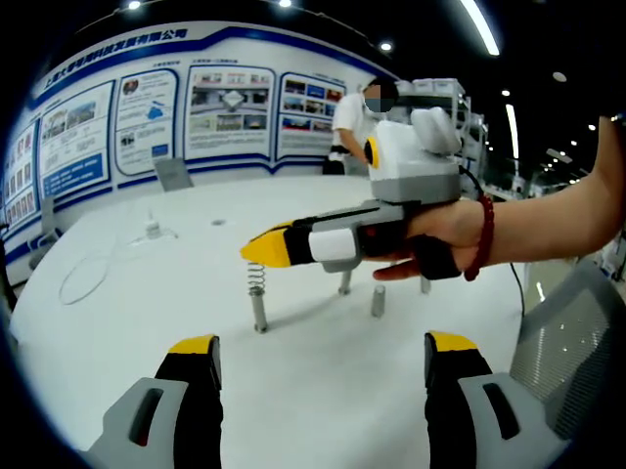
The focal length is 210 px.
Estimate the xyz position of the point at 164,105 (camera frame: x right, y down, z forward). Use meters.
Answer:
(-1.471, -1.288, 1.248)

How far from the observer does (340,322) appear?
227mm

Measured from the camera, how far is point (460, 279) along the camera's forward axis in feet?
1.01

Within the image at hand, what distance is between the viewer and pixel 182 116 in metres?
1.42

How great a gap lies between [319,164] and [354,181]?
62.69 inches

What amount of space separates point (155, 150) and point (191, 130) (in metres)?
0.42

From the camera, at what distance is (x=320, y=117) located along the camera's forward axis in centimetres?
231.2

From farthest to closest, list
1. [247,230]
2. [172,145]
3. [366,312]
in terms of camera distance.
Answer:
[172,145] > [247,230] > [366,312]

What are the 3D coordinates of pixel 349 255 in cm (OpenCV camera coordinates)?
(2.0, 1.0, 13.2)

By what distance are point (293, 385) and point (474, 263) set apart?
0.603 feet

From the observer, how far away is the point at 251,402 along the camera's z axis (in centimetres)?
12.8

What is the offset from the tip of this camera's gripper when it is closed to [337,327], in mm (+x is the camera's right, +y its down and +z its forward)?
(19, 42, 104)

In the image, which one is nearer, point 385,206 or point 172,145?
point 385,206

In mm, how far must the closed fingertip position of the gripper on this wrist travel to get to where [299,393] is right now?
83

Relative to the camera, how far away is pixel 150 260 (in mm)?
296

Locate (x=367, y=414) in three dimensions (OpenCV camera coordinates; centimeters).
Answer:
(4.1, 14.7, 12.3)

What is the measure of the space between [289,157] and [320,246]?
243.6 centimetres

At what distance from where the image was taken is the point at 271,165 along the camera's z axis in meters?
2.25

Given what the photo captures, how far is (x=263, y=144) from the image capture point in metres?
2.08

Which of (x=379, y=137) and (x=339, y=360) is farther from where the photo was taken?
(x=339, y=360)

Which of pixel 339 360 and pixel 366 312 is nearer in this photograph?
pixel 339 360

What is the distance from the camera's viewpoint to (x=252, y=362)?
0.551ft

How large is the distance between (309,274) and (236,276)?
0.370ft

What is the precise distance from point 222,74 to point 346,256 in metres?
2.35

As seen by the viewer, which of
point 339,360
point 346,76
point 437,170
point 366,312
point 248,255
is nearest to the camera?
point 437,170

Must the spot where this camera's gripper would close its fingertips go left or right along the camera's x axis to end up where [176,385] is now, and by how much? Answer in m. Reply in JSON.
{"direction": "left", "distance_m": 0.061}

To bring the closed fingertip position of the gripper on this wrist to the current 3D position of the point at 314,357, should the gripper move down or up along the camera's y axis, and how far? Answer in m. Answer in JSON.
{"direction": "down", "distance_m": 0.058}
